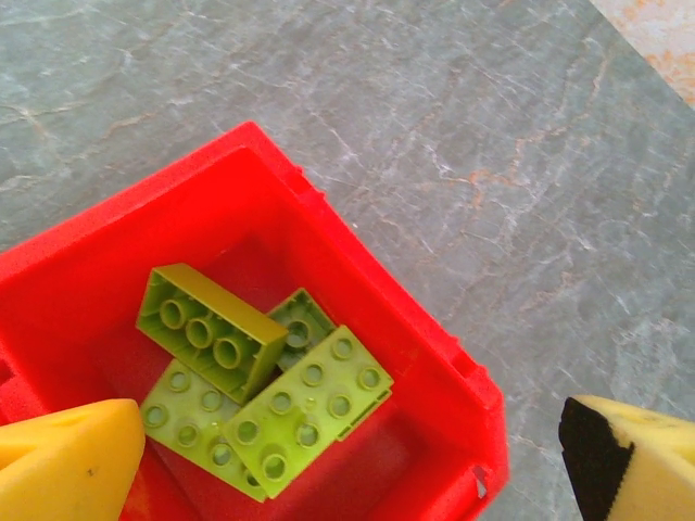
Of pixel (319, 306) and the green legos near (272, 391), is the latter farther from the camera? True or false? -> False.
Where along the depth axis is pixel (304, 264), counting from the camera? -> Roughly 19.1 cm from the viewpoint.
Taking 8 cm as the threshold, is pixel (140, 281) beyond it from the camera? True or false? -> True.
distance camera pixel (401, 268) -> It's 24.2 cm away.
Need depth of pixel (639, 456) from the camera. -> Estimated at 6.9 cm.
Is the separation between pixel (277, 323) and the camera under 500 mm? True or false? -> True.
